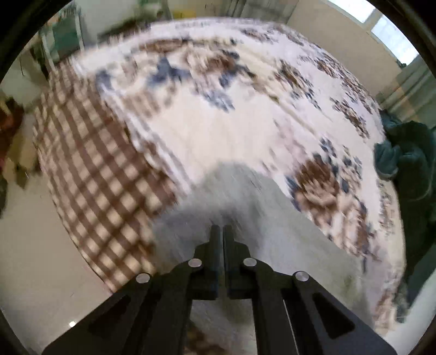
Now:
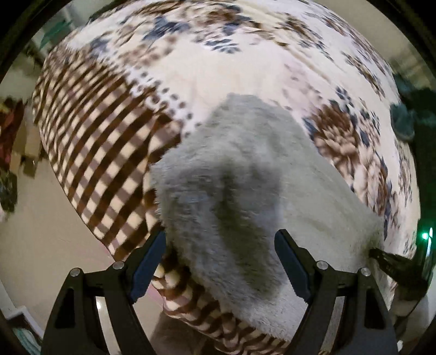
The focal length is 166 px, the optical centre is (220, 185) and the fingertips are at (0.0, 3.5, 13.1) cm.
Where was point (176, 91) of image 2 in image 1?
[174, 150]
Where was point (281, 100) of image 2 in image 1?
[268, 160]
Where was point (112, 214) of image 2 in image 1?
[113, 257]
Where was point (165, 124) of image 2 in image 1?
[163, 182]
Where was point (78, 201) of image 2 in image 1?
[78, 238]
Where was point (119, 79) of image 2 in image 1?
[122, 128]
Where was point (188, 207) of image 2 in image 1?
[180, 258]
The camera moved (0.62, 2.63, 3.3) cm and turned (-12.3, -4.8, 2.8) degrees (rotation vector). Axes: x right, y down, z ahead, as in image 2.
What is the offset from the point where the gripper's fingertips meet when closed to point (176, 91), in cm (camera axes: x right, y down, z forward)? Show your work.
Match in image 1: (174, 150)
Lens distortion: too large to triangulate
Depth by eye ~ 19.1 cm
Right of the camera ~ -5.9 cm
Down from the camera ~ -12.5 cm
From the fingertips = (right, down, depth) - fingertips = (-5.9, -12.5, 19.1) - (0.0, 3.5, 13.1) = (-5.9, -16.0, 6.0) cm
If I closed now, would that point be between the fingertips? no
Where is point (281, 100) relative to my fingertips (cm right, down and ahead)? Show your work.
Match in image 1: (268, 160)
Lens distortion: too large to triangulate
Depth by eye ~ 22.1 cm
Right of the camera ~ 9.5 cm
Down from the camera ~ -13.1 cm
From the fingertips = (right, down, depth) - fingertips = (9.5, -13.1, 22.1) - (0.0, 3.5, 13.1) = (9.5, -16.6, 9.0) cm
If I closed now, would that point be between the fingertips? no
